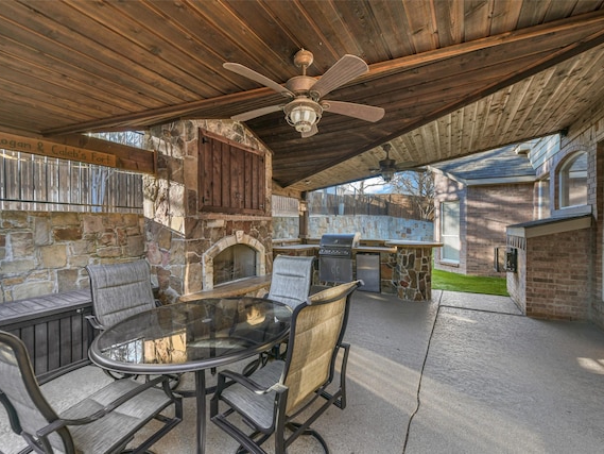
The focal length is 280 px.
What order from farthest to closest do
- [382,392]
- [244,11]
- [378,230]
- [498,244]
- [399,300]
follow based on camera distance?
[378,230], [498,244], [399,300], [382,392], [244,11]

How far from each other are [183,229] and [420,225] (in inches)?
399

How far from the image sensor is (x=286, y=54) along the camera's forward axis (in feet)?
7.49

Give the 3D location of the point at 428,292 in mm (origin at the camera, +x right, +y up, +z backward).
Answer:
(2464, -1282, -5504)

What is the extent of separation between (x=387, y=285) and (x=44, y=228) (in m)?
5.55

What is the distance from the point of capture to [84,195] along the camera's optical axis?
3364mm

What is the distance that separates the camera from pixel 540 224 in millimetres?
4395

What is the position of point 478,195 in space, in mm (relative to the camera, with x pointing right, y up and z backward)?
(5153, 928, -8230)

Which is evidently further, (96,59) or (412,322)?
(412,322)

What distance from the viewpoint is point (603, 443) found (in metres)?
1.89

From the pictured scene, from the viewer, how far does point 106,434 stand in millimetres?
1490

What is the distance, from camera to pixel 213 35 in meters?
1.98

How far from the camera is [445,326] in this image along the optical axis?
4.09 meters

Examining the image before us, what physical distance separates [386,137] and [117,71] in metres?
3.83

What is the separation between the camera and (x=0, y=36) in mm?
1778

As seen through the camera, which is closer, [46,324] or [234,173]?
[46,324]

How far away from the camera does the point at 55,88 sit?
2422mm

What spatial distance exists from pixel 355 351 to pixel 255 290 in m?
1.58

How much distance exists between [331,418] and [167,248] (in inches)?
105

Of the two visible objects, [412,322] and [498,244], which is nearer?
[412,322]

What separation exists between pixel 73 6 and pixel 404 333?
442 cm

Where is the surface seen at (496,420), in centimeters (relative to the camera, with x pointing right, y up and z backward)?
(147, -146, -213)

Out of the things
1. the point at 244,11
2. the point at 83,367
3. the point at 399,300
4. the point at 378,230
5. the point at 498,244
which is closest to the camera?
the point at 244,11
